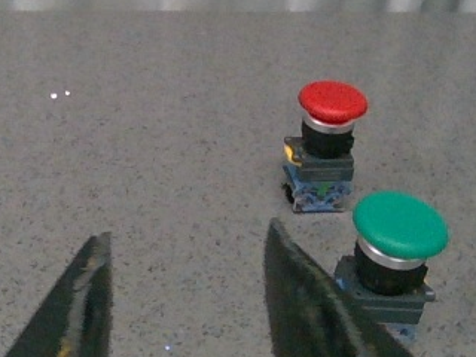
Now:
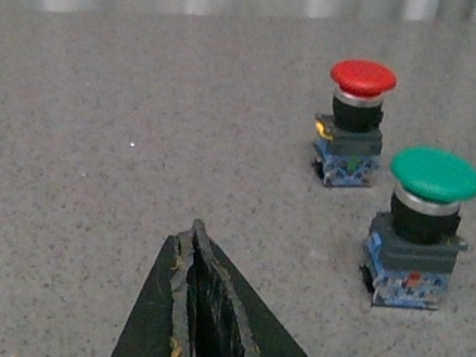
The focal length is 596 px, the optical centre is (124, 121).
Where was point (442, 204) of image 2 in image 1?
[406, 259]
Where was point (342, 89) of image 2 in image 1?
[311, 116]
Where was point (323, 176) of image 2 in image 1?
[293, 201]
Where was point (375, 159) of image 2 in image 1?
[346, 185]
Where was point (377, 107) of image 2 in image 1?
[347, 133]
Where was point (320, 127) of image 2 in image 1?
[289, 151]
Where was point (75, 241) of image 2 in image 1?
[28, 284]
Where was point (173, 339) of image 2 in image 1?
on the gripper
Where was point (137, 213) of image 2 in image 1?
hidden
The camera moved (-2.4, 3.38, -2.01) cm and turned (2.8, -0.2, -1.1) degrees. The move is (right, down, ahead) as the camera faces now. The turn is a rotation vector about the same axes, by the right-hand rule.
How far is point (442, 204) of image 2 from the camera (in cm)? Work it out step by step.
Match in image 1: (406, 259)
Lens distortion: small
Without the rotation = (406, 259) rotated by (-2.8, 0.2, 1.1) degrees = (409, 296)
Disparity in y = 296 − 204 = 92 px
Pixels from centre = 296 − 121 = 175 px
Depth = (focal length × move down − pixels from centre × move ahead) / disparity = (596 × 3.38 − 175 × (-2.01)) / 92 = (2014.48 − (-351.75)) / 92 = 2366.23 / 92 = 25.7 cm
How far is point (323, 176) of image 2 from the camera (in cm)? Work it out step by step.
Match in image 1: (293, 201)
Lens distortion: small
Without the rotation = (293, 201) rotated by (-2.8, 0.2, 1.1) degrees = (295, 234)
Disparity in y = 234 − 176 = 58 px
Pixels from centre = 234 − 121 = 113 px
Depth = (focal length × move down − pixels from centre × move ahead) / disparity = (596 × 3.38 − 113 × (-2.01)) / 58 = (2014.48 − (-227.13)) / 58 = 2241.61 / 58 = 38.6 cm
